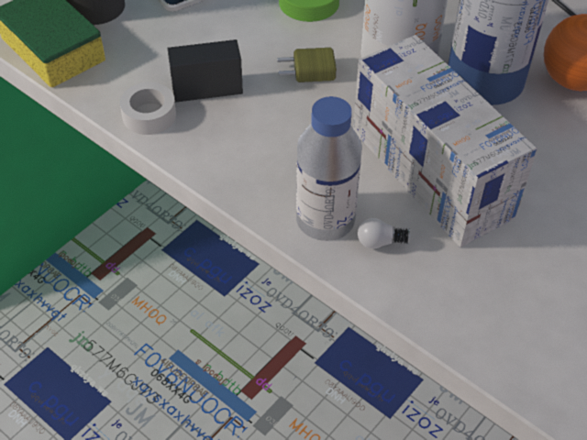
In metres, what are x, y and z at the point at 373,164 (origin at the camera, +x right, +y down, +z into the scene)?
(0.072, -0.049, 0.824)

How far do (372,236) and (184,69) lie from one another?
0.240 meters

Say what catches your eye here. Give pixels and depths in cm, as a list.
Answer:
- bulb [381,234]: 74.8 cm
- box [441,139]: 72.2 cm

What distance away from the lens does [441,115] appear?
739mm

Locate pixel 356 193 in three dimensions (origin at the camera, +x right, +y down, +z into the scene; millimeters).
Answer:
(51, -21, 746)

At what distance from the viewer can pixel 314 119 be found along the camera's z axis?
2.244 feet

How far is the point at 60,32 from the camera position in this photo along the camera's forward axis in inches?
34.47

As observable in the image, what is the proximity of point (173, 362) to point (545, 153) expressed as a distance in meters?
1.031

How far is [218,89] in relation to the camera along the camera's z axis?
86.7cm

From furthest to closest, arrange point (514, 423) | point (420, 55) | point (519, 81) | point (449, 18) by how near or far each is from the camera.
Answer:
point (449, 18) → point (519, 81) → point (420, 55) → point (514, 423)

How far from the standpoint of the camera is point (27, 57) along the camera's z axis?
0.887 meters

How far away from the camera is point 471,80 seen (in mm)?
856

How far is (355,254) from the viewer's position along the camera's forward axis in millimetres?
762

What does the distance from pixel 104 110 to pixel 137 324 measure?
94.8 cm

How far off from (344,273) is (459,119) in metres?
0.154

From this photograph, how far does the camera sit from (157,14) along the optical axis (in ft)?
3.120

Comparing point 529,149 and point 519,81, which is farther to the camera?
point 519,81

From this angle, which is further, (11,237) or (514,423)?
(11,237)
